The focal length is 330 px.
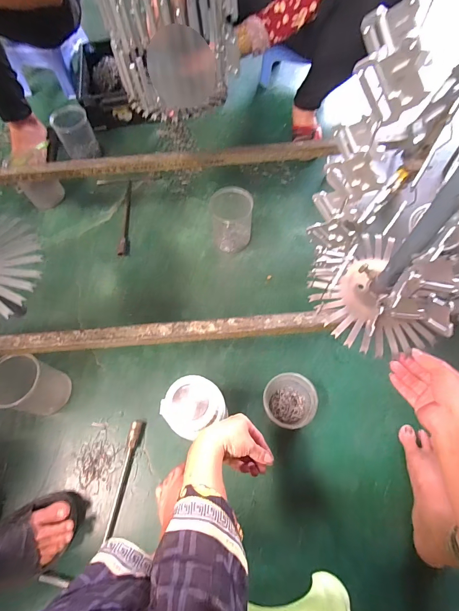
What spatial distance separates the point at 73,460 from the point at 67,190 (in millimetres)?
813

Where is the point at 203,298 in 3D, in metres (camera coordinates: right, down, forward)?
(-0.067, -0.019, 0.831)

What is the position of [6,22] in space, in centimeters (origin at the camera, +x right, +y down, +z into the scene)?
(-70.8, -89.8, 103.9)

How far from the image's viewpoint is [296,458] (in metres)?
0.638

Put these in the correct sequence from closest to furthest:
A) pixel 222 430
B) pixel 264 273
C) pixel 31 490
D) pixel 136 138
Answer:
pixel 222 430 → pixel 31 490 → pixel 264 273 → pixel 136 138

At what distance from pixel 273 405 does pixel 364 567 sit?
30.7cm

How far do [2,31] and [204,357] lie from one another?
1248 millimetres

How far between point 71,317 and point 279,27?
85.3 centimetres

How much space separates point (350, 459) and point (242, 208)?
0.595m

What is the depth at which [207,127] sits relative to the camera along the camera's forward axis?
112.5cm

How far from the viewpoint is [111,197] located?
101.5 cm

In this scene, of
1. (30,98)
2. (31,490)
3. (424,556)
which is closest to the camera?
(424,556)

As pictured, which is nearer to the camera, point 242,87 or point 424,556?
point 424,556

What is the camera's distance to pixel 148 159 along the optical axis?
0.835 meters

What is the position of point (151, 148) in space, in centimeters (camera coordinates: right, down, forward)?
(-27.2, -54.8, 114.0)

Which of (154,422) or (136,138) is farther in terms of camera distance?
(136,138)

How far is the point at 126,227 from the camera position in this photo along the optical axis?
0.932 meters

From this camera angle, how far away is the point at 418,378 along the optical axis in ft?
1.484

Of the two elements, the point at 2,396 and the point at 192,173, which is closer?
the point at 2,396

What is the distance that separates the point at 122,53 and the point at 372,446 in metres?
0.883

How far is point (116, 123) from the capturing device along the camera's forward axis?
3.691ft

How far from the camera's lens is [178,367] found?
738 mm

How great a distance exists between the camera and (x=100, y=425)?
2.248 feet
